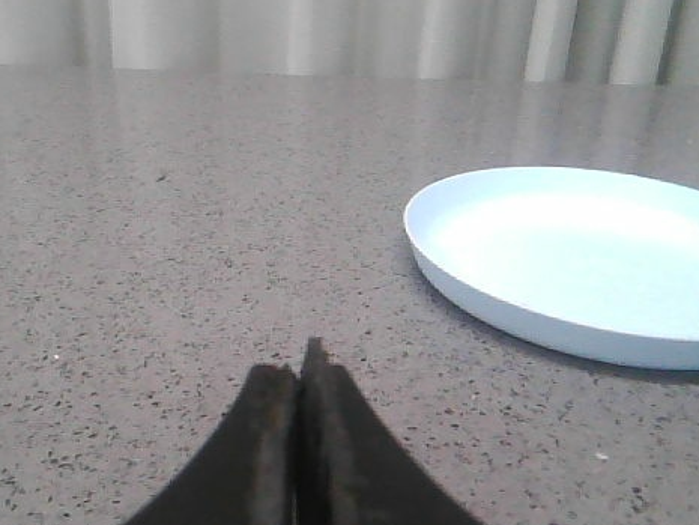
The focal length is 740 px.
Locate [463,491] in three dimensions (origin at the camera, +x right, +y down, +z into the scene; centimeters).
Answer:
(3.3, 6.7, 22.2)

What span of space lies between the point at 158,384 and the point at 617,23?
653 millimetres

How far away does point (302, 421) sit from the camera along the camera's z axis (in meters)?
0.111

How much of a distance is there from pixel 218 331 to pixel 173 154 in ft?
0.758

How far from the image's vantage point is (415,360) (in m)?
0.282

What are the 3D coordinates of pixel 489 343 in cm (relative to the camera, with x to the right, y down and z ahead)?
(5.5, 3.2, 29.6)

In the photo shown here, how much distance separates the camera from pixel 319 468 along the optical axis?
0.306 ft

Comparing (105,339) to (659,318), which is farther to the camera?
(659,318)

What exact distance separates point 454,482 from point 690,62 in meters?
0.684

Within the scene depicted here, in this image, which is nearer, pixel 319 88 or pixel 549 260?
pixel 549 260

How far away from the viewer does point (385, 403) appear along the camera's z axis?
25.6 centimetres

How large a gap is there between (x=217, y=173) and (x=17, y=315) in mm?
190

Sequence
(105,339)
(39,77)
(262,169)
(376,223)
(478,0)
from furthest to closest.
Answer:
(478,0) → (39,77) → (262,169) → (376,223) → (105,339)

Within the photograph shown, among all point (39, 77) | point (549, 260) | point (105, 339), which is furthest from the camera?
point (39, 77)

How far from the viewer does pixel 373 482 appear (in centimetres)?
8.3

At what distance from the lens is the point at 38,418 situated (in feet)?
0.774

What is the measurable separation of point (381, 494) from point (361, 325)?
0.221 metres

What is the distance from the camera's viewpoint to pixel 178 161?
1.557ft

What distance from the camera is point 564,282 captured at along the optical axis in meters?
0.348

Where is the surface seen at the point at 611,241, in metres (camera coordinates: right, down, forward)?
(0.136, -0.011, 0.395)

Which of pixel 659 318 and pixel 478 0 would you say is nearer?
pixel 659 318

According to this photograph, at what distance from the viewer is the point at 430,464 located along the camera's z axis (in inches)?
9.08

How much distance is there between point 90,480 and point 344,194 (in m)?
0.258
